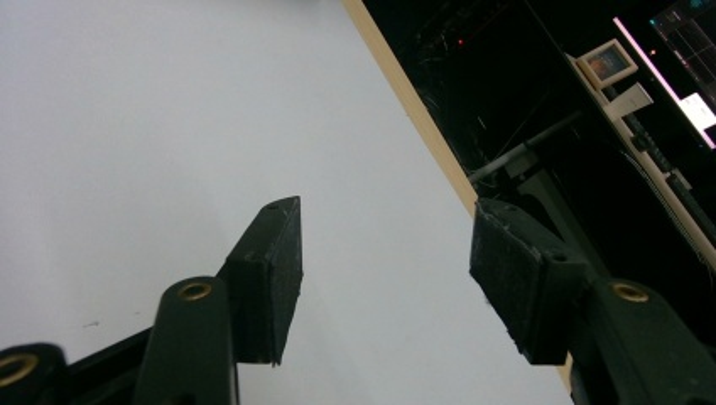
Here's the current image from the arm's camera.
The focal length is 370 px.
The surface at [471, 81] and the surface at [370, 314]: which of them is farther from the lens? Comparing the surface at [471, 81] with the surface at [370, 314], the object at greater depth is the surface at [471, 81].
What distance separates the surface at [441, 302] from the camera? A rough figure will do. The depth of the surface at [441, 302] is 34cm.
How much more remote from the camera is the surface at [706, 117] than the surface at [56, 103]? A rough figure will do. The depth gap between the surface at [56, 103] and the farther surface at [706, 117] is 99cm.
Give me the depth of the surface at [102, 26]. A rough figure will do. The estimated depth of the surface at [102, 26] from the camera is 25cm.
Estimate depth: the surface at [406, 282]. A rough figure will do. The camera's distance to the surface at [406, 282] comes out to 32cm.
need distance the surface at [370, 314] to the surface at [406, 282]
A rough figure will do. The surface at [406, 282] lies at a distance from the surface at [370, 314] of about 5cm.
